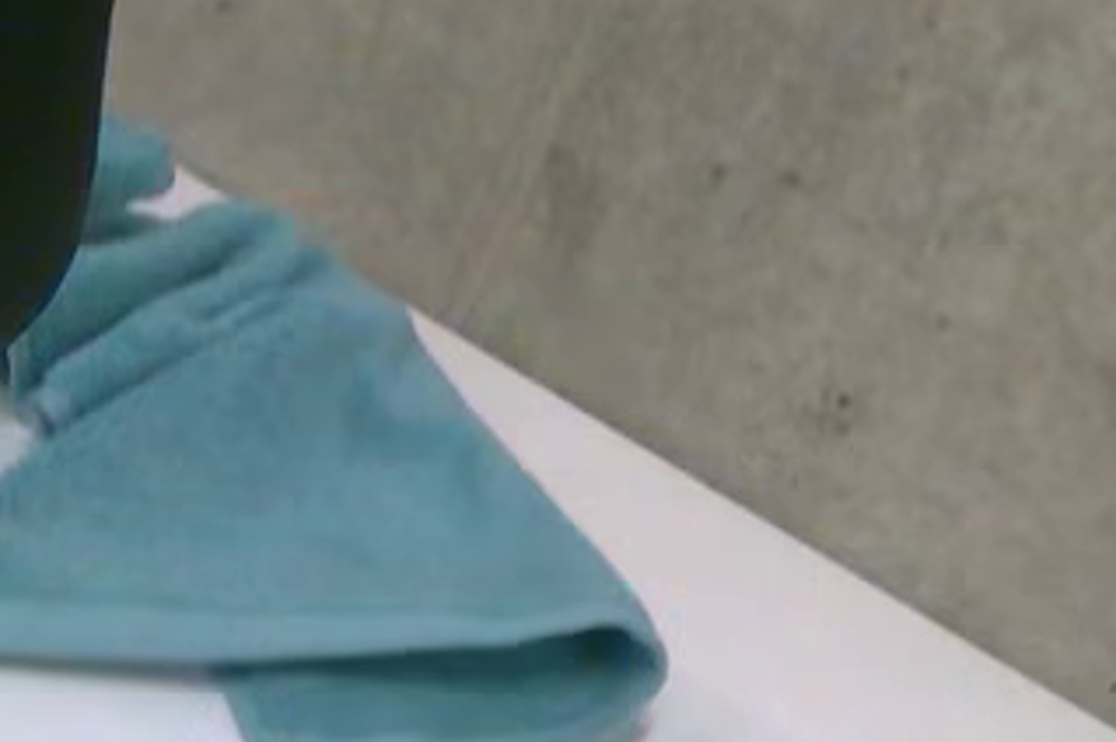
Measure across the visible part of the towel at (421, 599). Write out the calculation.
True span: about 24.9 cm
Endpoints: (15, 398), (642, 709)
Apparent span = sqrt((642 - 15)^2 + (709 - 398)^2) = 700 px
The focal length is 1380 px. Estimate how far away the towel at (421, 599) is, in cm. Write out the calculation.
Depth = focal length * true span / apparent span = 1380 * 24.9 / 700 = 49.1 cm
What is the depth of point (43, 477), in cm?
43.6
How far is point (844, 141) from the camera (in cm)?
70.2
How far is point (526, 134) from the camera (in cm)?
75.2
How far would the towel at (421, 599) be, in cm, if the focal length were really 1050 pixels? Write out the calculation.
Depth = focal length * true span / apparent span = 1050 * 24.9 / 700 = 37.4 cm
